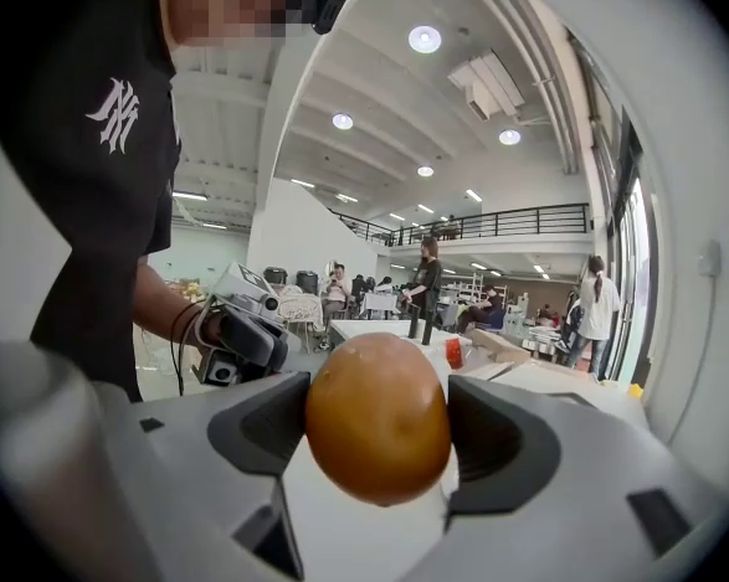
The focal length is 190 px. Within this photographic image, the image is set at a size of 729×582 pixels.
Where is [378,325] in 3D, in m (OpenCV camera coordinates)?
(0.089, 0.231, 1.223)

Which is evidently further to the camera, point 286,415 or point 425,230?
point 425,230

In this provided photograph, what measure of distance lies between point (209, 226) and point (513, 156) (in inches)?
376.77

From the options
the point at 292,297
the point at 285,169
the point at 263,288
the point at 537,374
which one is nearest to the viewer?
the point at 263,288

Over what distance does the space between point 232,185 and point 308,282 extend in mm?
2879

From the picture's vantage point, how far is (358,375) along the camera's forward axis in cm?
8.9

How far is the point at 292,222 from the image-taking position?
15.292ft

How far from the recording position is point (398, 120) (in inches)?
156.43

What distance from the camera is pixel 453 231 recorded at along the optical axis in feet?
19.922

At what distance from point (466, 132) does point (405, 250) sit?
185.48 inches

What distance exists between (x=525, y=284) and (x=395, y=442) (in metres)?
8.300

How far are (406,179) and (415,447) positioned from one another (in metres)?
7.995

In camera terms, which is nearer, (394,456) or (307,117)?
(394,456)

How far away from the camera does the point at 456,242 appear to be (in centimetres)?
573.5

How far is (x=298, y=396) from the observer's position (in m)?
0.095

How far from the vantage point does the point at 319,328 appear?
9.519 feet

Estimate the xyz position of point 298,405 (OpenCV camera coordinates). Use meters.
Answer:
(-0.038, 0.065, 0.095)

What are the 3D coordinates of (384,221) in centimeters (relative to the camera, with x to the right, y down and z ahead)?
(85.6, -305.1, 781.5)

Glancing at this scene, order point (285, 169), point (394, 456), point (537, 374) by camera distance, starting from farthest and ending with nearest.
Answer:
point (285, 169), point (537, 374), point (394, 456)

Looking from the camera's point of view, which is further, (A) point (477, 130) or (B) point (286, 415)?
(A) point (477, 130)

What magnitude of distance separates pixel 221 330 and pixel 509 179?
7.137m

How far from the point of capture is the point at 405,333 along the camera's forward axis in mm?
1117

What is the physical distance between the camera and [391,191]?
22.932 ft
